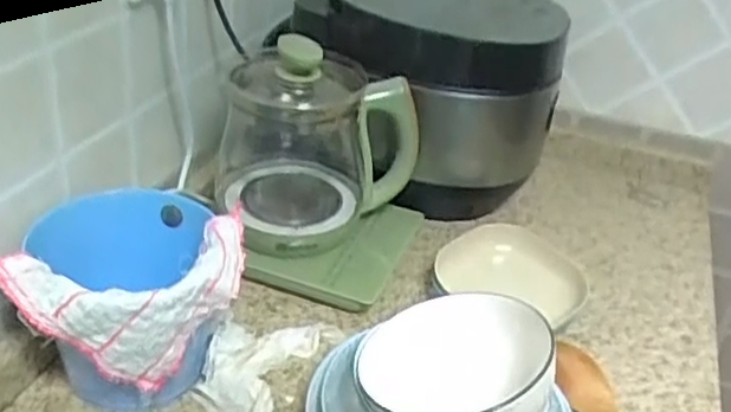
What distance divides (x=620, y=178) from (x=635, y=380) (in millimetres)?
420

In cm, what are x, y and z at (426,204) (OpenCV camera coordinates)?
(7.0, -0.2, 87.5)

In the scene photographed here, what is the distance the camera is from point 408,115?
766 millimetres

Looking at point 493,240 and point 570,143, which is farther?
point 570,143

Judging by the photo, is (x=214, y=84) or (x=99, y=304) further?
(x=214, y=84)

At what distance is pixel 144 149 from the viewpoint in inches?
29.70

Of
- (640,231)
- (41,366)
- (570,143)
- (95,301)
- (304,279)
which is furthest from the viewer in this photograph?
(570,143)

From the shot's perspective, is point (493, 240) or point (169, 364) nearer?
point (169, 364)

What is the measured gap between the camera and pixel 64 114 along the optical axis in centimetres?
64.3

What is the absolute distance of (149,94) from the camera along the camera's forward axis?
2.429 feet

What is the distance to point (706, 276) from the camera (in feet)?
3.019

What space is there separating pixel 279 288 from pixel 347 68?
23.0 cm

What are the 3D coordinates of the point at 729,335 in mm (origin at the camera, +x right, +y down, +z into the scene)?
(563, 200, 1176)

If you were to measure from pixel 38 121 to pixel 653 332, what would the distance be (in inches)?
24.70

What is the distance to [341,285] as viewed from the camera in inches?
30.18

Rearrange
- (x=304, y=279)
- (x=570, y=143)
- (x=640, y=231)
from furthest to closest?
(x=570, y=143), (x=640, y=231), (x=304, y=279)

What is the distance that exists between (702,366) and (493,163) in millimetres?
366

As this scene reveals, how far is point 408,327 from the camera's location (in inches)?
24.50

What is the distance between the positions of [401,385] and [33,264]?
30.3 centimetres

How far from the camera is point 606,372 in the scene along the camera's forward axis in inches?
28.87

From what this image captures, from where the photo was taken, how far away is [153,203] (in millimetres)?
663

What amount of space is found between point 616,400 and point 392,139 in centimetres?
33.3

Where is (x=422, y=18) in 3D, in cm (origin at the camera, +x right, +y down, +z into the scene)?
(7.0, -22.9, 93.0)
